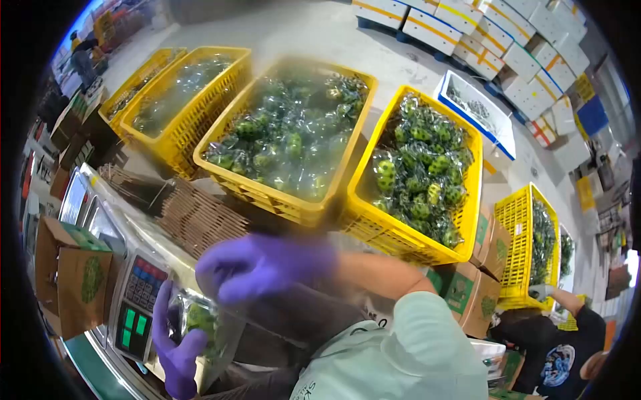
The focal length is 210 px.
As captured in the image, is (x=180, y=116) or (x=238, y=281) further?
(x=180, y=116)

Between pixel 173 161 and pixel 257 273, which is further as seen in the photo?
pixel 173 161

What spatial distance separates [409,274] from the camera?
302 millimetres

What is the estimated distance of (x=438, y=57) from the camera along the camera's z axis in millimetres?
1468

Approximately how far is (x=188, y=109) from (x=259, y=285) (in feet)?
2.203

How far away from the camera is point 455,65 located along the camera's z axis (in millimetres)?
1475

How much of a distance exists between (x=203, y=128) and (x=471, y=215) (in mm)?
1023

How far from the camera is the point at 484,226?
683 mm

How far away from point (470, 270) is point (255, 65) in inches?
91.17

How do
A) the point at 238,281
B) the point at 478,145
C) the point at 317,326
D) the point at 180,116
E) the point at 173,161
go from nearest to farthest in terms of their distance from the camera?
the point at 238,281
the point at 317,326
the point at 180,116
the point at 173,161
the point at 478,145

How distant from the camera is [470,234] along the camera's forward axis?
52.3 centimetres

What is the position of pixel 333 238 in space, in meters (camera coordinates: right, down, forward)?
(0.000, 0.123, 0.742)

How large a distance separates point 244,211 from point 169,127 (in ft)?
1.445

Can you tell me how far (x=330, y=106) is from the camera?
0.720 metres

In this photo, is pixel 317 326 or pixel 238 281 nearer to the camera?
pixel 238 281

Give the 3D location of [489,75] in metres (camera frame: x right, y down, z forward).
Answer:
(1.692, -1.399, 1.393)

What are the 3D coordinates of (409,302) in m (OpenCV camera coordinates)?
(0.104, 0.134, 0.245)

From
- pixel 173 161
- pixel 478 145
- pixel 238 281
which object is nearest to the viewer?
pixel 238 281

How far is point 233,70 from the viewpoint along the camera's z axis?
0.645 meters

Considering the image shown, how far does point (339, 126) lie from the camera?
71.1cm

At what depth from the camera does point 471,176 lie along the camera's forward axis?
0.626m

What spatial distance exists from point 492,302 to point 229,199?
114.9 centimetres

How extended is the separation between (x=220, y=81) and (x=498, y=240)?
133.8 cm
